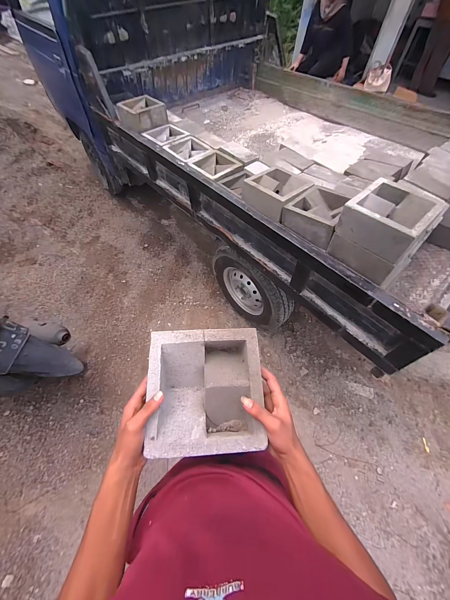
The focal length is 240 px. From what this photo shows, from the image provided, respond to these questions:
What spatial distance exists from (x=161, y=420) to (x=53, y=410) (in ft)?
4.34

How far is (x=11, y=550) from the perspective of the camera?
1050 millimetres

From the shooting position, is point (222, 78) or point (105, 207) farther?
point (105, 207)

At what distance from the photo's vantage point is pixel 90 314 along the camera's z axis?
5.595ft

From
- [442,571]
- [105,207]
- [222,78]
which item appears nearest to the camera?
[442,571]

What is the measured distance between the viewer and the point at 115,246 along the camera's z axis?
2046 millimetres

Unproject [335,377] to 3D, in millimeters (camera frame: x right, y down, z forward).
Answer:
(682, 479, 1501)

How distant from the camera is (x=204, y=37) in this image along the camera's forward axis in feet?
5.26

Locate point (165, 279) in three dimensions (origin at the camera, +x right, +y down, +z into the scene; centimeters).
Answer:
(-46.4, -15.8, 188.8)

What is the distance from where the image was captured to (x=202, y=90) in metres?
1.92

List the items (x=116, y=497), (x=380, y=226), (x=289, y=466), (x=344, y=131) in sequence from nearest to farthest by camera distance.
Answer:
(x=116, y=497) → (x=289, y=466) → (x=380, y=226) → (x=344, y=131)

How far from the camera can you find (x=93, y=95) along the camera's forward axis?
138.0 centimetres

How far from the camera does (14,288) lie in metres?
1.81

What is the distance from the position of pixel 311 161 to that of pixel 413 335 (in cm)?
93.6

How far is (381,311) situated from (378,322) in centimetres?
7.2

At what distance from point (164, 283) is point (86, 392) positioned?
2.843 ft

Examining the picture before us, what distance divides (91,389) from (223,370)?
1.29 meters

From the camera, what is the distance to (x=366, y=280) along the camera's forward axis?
2.455 feet

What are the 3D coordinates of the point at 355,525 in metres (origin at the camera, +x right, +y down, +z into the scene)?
(0.597, 1.024, 1.122)

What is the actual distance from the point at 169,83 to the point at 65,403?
223.9cm

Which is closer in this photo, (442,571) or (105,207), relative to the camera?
(442,571)

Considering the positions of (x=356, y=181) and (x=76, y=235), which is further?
(x=76, y=235)

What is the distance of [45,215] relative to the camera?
213.7 centimetres
